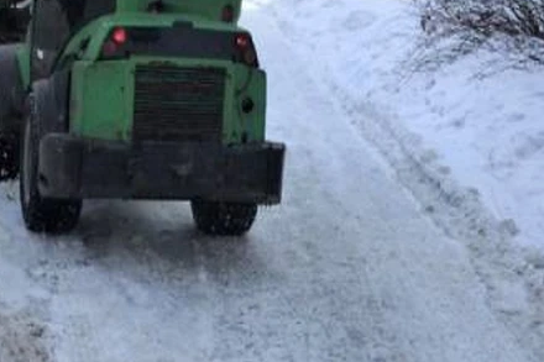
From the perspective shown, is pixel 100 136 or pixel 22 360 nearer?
pixel 22 360

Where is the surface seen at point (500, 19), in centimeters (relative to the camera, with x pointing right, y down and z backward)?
(202, -145, -1162)

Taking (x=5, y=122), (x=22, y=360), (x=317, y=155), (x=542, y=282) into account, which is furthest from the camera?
(x=317, y=155)

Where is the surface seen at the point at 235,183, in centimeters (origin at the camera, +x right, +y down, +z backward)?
(-20, 1, -709)

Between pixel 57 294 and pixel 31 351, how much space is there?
0.81 m

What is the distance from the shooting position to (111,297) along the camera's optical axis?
6.51 metres

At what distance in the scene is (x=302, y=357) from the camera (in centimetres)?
586

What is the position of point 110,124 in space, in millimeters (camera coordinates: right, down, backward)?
(-879, -310, -6945)

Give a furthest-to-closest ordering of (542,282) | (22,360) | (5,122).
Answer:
(5,122)
(542,282)
(22,360)

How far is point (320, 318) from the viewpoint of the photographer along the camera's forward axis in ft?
20.9

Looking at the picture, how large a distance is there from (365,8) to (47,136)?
394 inches

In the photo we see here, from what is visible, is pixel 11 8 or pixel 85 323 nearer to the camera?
pixel 85 323

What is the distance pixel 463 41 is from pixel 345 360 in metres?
6.69

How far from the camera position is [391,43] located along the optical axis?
13.9 meters

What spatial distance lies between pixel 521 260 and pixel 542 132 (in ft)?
6.95

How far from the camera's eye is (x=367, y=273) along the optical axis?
23.3 ft

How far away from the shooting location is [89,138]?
6921mm

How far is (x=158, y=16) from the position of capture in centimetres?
711

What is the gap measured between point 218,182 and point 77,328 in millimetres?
1366

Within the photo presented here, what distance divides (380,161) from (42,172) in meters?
3.43

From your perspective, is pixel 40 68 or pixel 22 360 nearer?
pixel 22 360

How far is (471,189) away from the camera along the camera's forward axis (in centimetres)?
855

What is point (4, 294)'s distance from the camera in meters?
6.42
